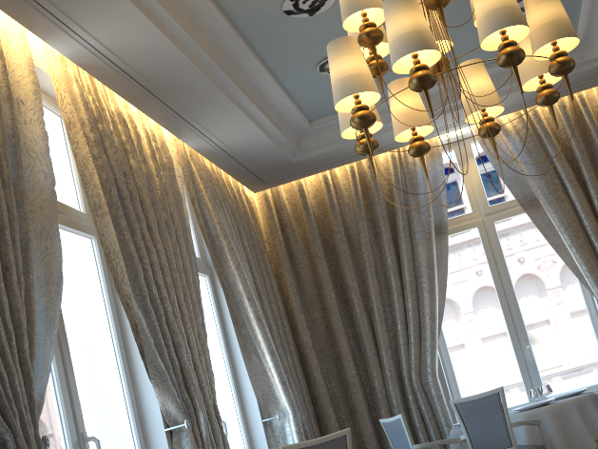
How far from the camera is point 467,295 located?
16.1 meters

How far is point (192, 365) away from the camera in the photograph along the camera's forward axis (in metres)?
6.51

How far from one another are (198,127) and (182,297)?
1818mm

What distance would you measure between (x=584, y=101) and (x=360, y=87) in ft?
19.0

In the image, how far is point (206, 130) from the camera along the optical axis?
7.95 meters

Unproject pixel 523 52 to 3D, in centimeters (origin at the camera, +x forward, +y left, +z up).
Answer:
(415, -111, 85)

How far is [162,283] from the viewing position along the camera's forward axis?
256 inches

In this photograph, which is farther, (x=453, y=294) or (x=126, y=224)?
(x=453, y=294)

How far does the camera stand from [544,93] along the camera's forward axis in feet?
16.0

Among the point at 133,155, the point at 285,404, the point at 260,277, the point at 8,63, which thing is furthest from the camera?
the point at 260,277

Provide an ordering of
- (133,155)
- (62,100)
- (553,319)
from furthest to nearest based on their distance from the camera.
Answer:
(553,319), (133,155), (62,100)

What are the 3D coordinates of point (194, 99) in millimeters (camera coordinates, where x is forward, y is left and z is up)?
(7232, 870, 1044)

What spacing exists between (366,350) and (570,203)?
9.27 feet

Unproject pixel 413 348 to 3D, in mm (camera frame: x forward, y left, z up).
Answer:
(9265, -1268, -1380)

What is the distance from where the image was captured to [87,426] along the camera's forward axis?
640 centimetres

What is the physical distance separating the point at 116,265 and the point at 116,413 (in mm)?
1144

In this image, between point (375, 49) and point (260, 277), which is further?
point (260, 277)

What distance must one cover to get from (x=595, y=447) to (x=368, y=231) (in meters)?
3.63

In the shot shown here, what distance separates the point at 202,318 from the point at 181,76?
1.97m

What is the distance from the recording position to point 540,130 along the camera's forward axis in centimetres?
948

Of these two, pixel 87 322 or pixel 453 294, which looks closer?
pixel 87 322

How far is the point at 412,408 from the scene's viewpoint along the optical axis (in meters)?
9.19

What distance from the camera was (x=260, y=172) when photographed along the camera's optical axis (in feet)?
31.2
